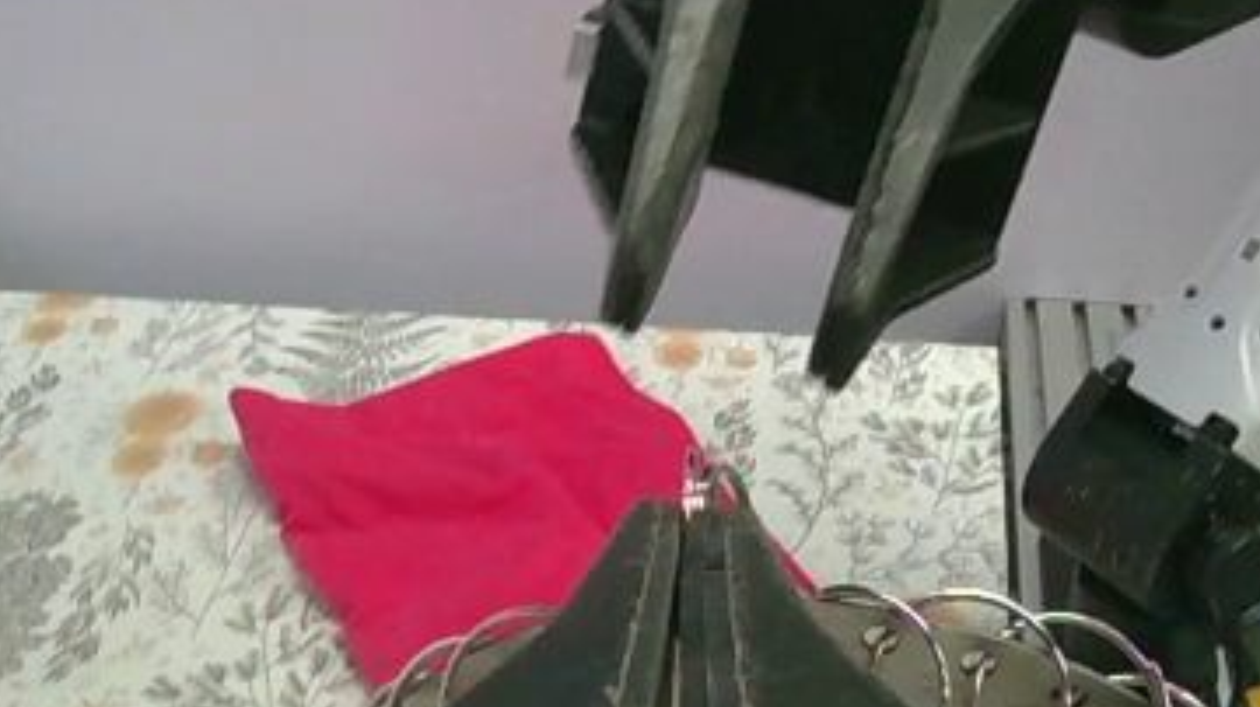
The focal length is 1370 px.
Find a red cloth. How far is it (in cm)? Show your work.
Position in the image: (439, 502)
Edges: (288, 546), (635, 389)
Apparent size = √((635 − 288)² + (546 − 389)²) = 381 px
Real size ≈ 20.5 cm
Distance = focal length × real size ÷ apparent size = 1370 × 20.5 ÷ 381 = 73.7 cm
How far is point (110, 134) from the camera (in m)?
0.89
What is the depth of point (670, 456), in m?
0.71
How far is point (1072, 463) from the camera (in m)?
0.53
